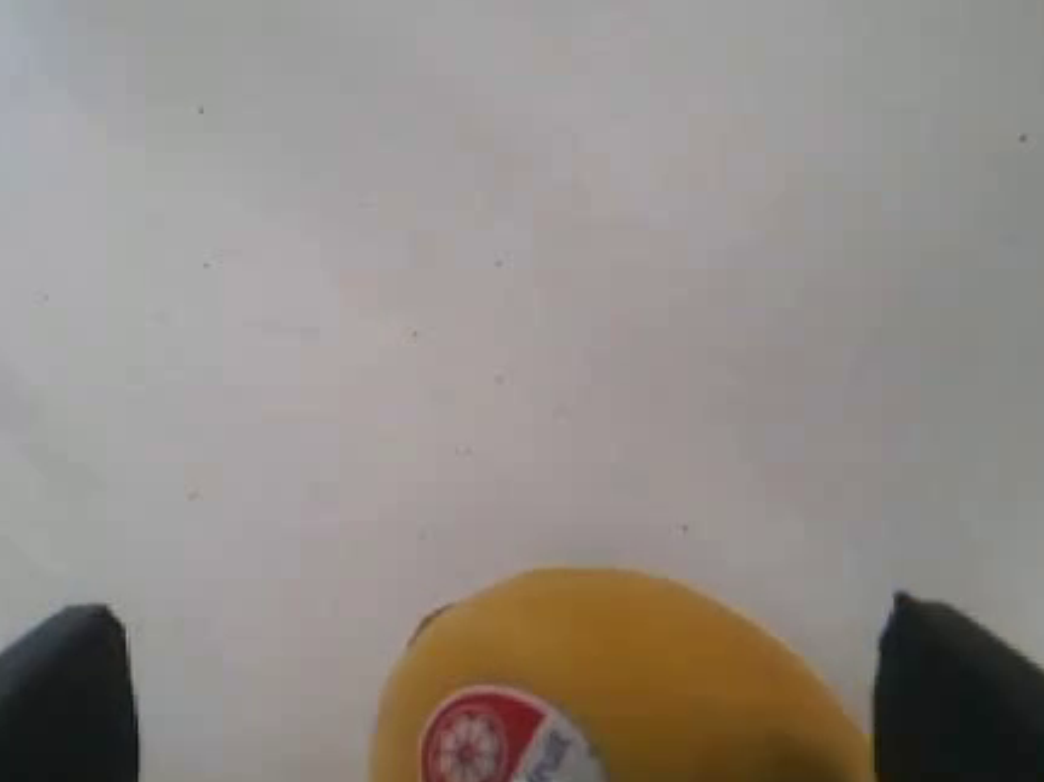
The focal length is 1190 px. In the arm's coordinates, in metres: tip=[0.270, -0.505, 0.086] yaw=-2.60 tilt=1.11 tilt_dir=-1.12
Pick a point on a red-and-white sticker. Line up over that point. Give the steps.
Red-and-white sticker: pixel (512, 780)
Going straight down, the gripper lands at: (489, 728)
Error right in the image ≈ 0.002 m
Error up in the image ≈ -0.006 m
Image right, in the arm's axes = (cos(yaw), sin(yaw)) = (cos(-2.60), sin(-2.60)) = (-0.857, -0.516)
Image up, in the arm's axes = (-sin(yaw), cos(yaw)) = (0.516, -0.857)
Move = error right · image right + error up · image up = 0.002 · (-0.857, -0.516) + (-0.006) · (0.516, -0.857) = (-0.005, 0.004) m
Goal = tip + move = (0.270, -0.505) + (-0.005, 0.004) = (0.265, -0.501) m
Length of the move = √((-0.005)² + 0.004²) = 0.006 m
Already lined up (within 0.02 m)? 0.006 < 0.02, so yes
